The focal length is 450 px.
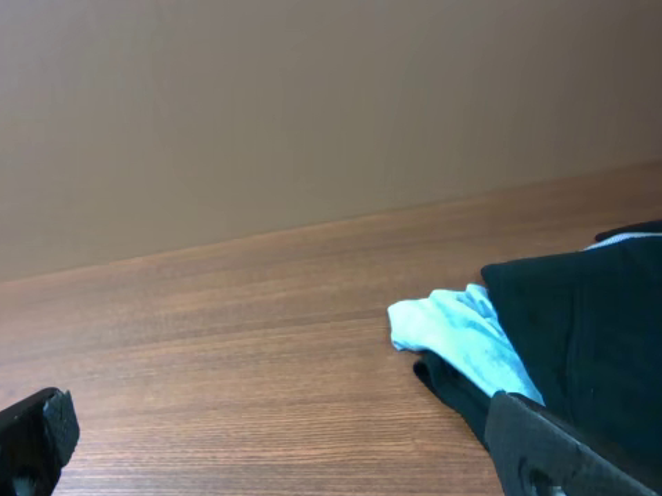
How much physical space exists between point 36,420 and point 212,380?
327mm

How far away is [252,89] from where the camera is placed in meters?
0.543

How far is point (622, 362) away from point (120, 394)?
15.47 inches

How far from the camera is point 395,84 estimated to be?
1.757 ft

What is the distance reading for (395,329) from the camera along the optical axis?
39.2 cm

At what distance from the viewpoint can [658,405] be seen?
0.275 m

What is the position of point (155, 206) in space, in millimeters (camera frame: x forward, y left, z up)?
(629, 256, 60)

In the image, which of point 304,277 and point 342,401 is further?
point 304,277

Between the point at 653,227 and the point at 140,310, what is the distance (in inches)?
21.41

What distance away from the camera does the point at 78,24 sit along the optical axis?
511 mm

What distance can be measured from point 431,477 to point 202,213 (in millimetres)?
472

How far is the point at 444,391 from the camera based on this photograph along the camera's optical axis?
12.67 inches

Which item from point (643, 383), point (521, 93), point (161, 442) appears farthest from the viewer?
point (521, 93)

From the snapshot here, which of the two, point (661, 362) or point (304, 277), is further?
point (304, 277)

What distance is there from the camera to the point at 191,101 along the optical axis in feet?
1.816

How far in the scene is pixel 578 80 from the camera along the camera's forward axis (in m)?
0.528

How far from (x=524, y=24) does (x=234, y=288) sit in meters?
0.431

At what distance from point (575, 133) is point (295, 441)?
1.572 feet

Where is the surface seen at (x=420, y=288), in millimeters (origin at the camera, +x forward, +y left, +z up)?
(450, -86, -39)

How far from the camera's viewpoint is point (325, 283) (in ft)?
1.615

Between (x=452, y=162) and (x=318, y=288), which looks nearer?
(x=318, y=288)

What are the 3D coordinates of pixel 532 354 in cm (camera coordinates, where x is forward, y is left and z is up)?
(32.4, -13.7, -7.3)

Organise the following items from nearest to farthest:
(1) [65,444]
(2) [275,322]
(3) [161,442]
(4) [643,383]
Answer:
1. (1) [65,444]
2. (4) [643,383]
3. (3) [161,442]
4. (2) [275,322]
